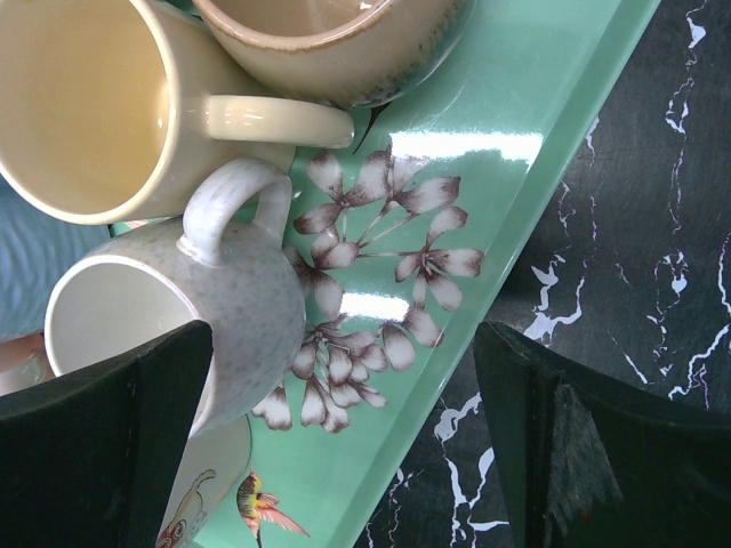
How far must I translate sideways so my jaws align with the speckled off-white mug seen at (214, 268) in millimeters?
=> 48 to the left
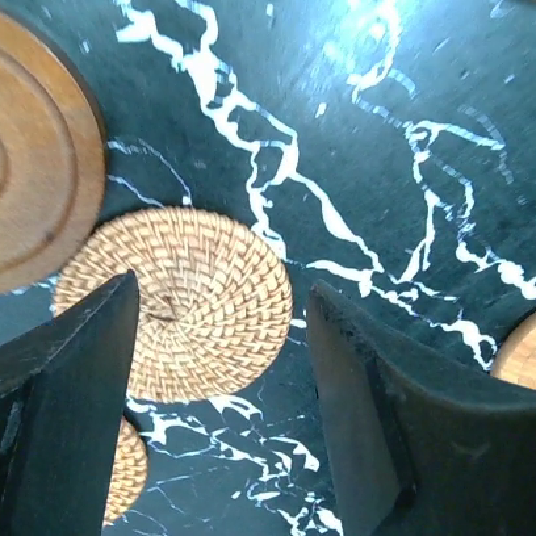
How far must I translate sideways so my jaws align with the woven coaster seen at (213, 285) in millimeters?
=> 3 to the left
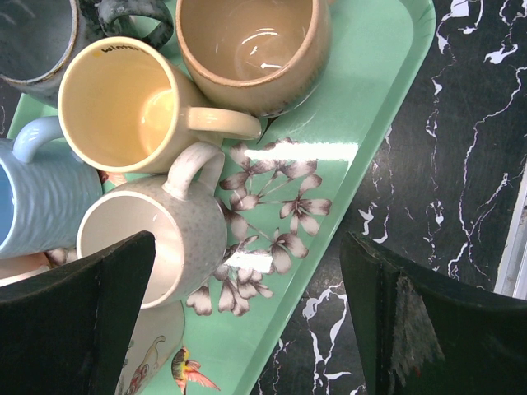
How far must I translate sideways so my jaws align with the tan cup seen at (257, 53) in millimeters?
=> 6 to the right
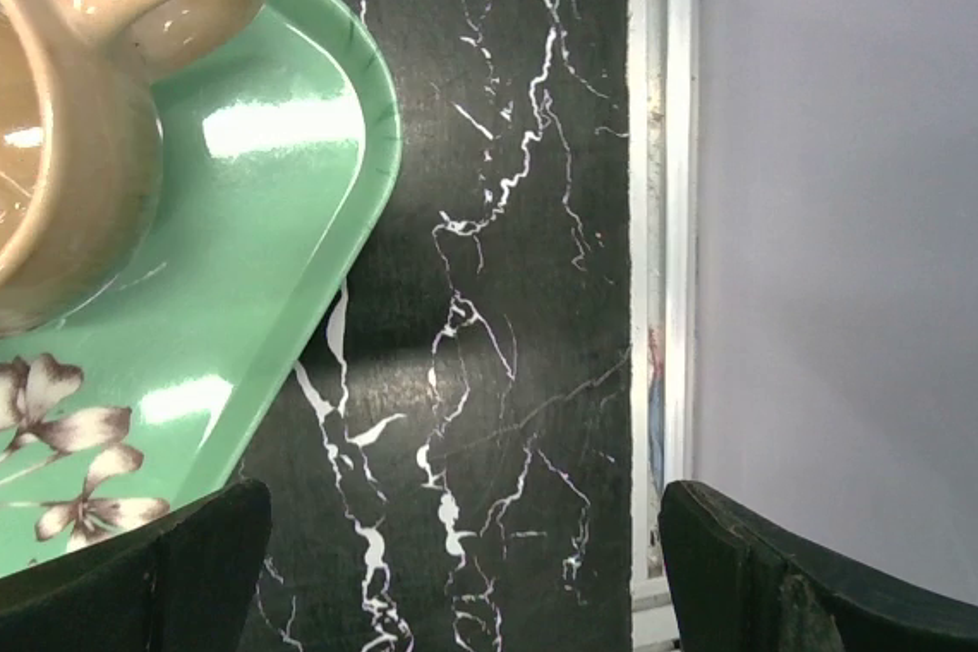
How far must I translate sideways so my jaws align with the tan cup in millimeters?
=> 75 to the left
